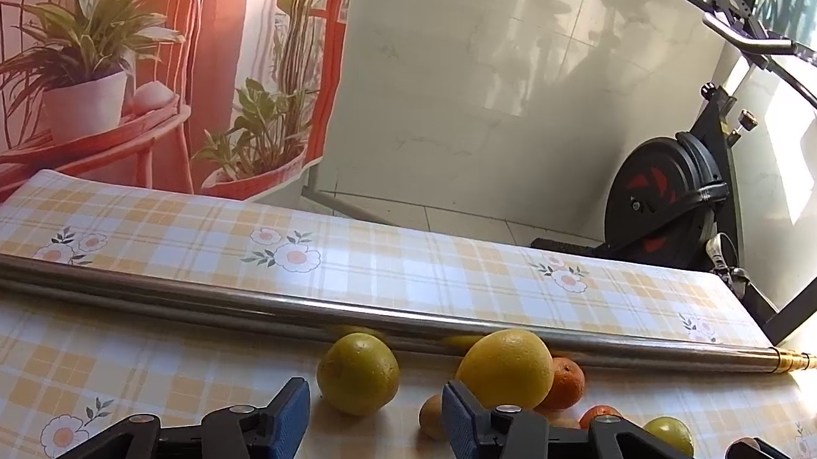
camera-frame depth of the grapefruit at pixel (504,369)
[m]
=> Looking through the camera, the grapefruit at pixel (504,369) is about 0.26 m away.
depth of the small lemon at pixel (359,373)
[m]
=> Looking through the camera, the small lemon at pixel (359,373) is about 0.25 m away.
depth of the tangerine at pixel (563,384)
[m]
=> Looking through the camera, the tangerine at pixel (563,384) is about 0.29 m away.
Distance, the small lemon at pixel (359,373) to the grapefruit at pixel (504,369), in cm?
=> The grapefruit at pixel (504,369) lies at a distance from the small lemon at pixel (359,373) of about 9 cm.
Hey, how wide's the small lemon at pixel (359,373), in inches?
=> The small lemon at pixel (359,373) is approximately 2 in in width.
